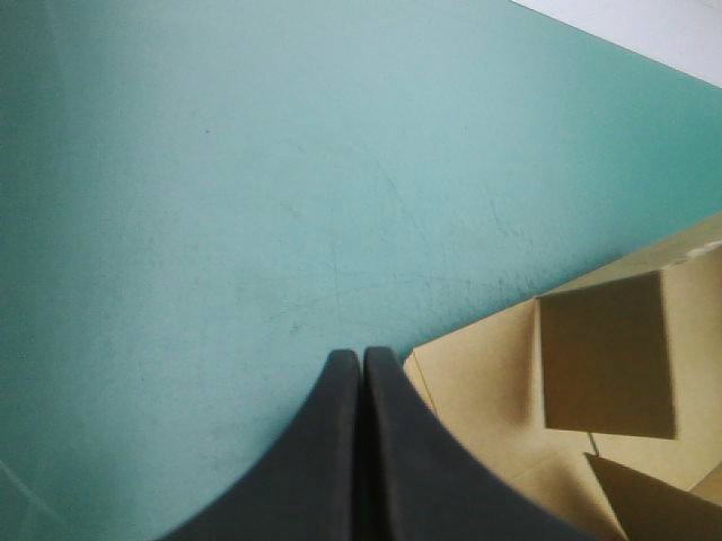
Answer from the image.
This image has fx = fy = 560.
Out of the surface at 220,263 and the surface at 261,476, which one is the farther away? Reply in plain English.
Answer: It would be the surface at 220,263.
Give an estimate of the distance between the surface at 333,80 and the surface at 331,266. Reply in plain English.
Answer: About 0.162 m.
Need the closer of the surface at 548,472 and the surface at 632,59 to the camera. Reply in plain English.
Answer: The surface at 548,472 is the nearer one.
